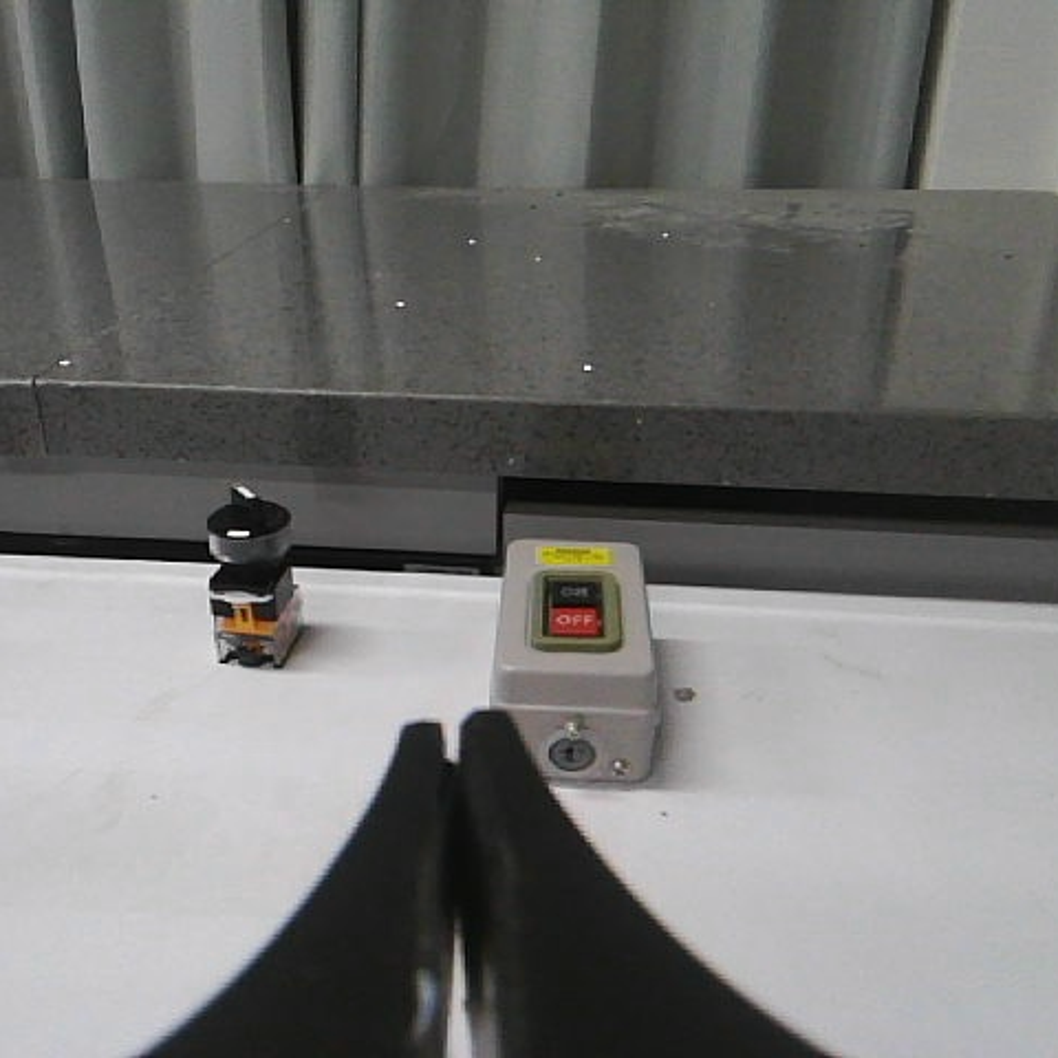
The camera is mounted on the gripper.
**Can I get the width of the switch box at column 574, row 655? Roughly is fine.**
I'd say 5 cm.

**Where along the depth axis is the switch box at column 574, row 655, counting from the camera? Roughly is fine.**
Somewhere near 39 cm.

